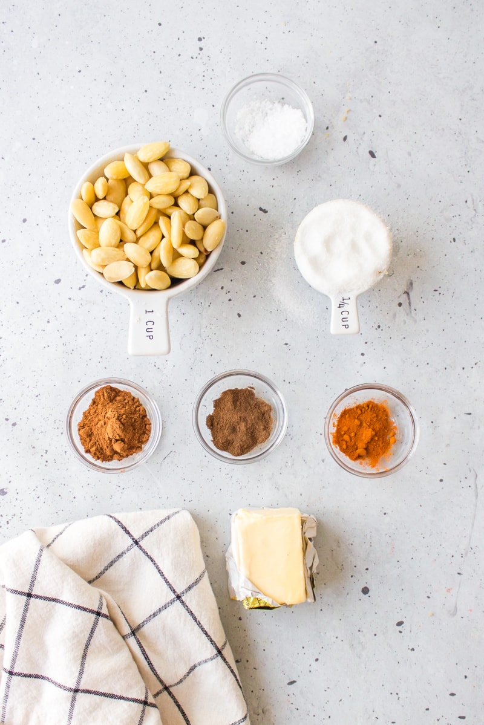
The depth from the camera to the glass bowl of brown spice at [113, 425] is 50.7 cm.
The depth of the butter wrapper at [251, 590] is 50.3 cm.
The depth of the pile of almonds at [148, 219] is 49.4 cm.
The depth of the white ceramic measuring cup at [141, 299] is 49.5 cm.
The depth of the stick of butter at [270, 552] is 50.0 cm.
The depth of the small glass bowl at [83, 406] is 53.7 cm.
